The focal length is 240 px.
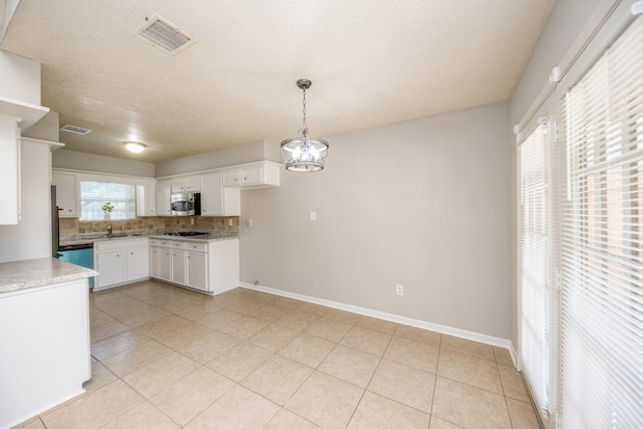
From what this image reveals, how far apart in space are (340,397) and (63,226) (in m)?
5.63

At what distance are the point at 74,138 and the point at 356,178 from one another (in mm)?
4389

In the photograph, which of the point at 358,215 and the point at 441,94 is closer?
the point at 441,94

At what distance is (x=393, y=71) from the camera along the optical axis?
2.00m

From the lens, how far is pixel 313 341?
2701mm

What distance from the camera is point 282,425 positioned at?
1.63 metres

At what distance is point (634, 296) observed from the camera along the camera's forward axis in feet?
2.62

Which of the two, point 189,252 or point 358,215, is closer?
point 358,215

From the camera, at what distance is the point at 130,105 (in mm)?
2573

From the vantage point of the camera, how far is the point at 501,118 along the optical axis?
8.40ft

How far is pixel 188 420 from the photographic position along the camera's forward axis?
165cm

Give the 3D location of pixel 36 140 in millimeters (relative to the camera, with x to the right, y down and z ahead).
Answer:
(-2952, -762, 2428)

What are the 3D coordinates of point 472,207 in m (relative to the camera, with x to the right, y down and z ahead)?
(1.67, -0.08, 2.71)

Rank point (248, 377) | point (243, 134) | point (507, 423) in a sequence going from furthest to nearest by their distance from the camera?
point (243, 134) > point (248, 377) > point (507, 423)

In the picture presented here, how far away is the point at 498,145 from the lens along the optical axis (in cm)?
258

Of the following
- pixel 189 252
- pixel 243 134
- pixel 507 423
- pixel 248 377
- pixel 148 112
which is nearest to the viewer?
pixel 507 423

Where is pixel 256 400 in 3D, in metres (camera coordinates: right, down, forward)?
(-0.50, 1.42, 1.84)

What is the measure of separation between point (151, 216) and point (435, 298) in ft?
20.0

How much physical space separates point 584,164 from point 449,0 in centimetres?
110

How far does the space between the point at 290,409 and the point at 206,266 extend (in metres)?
2.92

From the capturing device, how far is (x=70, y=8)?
135 cm

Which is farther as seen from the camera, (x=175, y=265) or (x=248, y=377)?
(x=175, y=265)

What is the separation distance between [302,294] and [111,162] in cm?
477
